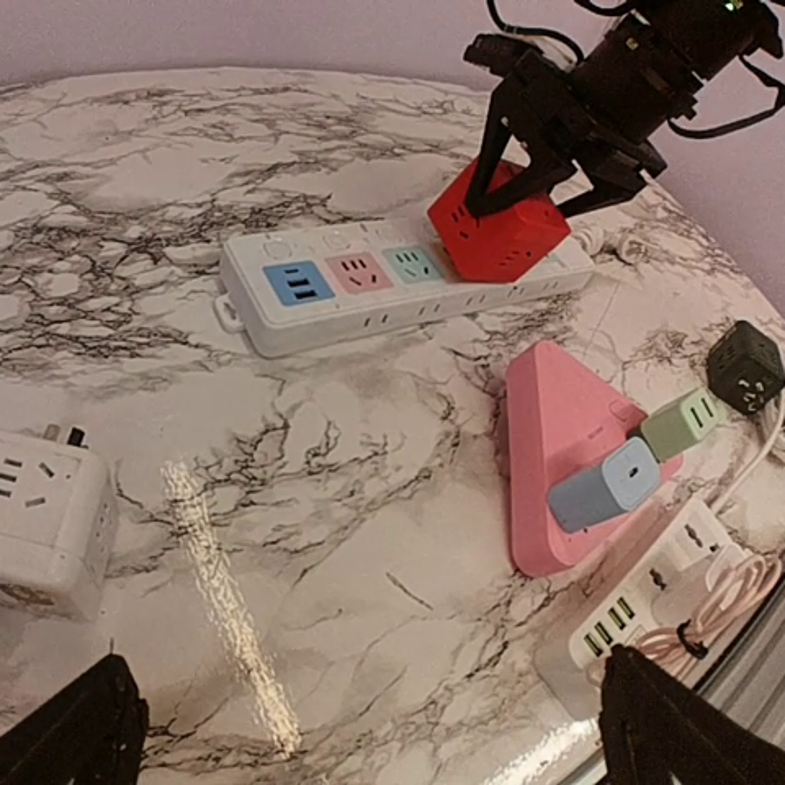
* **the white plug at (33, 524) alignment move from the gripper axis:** Left by 11.9 centimeters, down by 2.2 centimeters
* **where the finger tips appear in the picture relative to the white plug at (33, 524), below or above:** Below
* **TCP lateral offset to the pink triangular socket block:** Right by 11.2 centimeters
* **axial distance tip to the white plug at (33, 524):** 7.3 centimeters
